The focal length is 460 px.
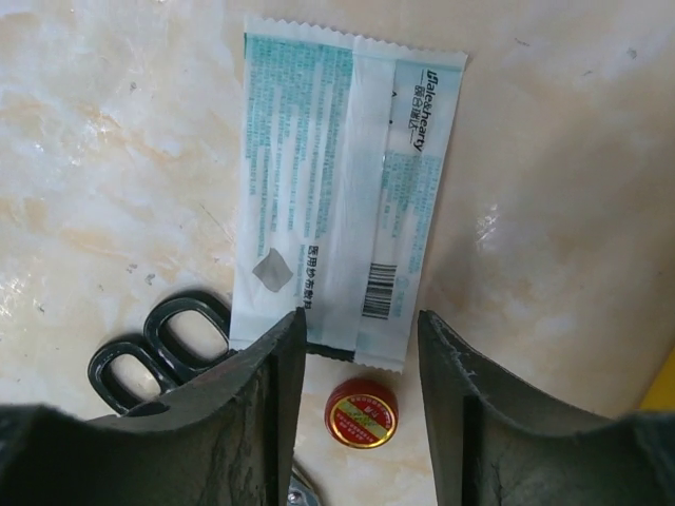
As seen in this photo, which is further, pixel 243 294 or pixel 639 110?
pixel 243 294

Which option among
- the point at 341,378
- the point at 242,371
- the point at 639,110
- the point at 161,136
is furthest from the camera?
the point at 341,378

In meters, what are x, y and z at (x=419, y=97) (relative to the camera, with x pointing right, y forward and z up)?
(0.023, 0.127, 0.044)

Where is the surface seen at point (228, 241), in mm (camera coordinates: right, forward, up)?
(-35, 151, 4)

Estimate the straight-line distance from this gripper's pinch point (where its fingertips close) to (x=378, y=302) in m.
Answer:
0.008

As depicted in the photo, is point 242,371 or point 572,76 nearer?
point 242,371

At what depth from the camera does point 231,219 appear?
5.83 inches

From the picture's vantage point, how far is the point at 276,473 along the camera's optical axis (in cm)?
9.5

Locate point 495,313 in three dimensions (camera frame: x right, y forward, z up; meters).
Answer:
(0.052, 0.145, -0.020)

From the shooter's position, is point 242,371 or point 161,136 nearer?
point 242,371

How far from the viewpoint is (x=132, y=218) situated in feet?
0.502

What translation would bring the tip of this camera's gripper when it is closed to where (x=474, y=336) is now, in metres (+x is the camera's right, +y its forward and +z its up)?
(0.038, 0.000, -0.007)

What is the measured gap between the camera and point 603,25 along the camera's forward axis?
4.49 inches

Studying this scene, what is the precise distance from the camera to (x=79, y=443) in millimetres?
37

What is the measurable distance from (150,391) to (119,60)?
0.376 feet

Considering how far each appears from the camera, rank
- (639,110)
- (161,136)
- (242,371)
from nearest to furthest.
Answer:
(242,371), (639,110), (161,136)

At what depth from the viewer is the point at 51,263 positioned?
16.3cm

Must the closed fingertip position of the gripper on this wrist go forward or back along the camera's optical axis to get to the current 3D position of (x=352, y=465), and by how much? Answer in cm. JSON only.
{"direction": "forward", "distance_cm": 2.7}

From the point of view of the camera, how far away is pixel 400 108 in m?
0.129

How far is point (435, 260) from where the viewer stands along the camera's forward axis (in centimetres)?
14.2

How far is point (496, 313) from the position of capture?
14.5cm

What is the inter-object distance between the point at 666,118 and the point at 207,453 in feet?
0.454

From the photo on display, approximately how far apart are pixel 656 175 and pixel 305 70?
105mm

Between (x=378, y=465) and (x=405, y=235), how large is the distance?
93mm

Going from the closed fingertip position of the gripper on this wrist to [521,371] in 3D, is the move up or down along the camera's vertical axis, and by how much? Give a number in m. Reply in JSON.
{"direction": "down", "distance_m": 0.019}

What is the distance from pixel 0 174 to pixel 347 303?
0.119 meters
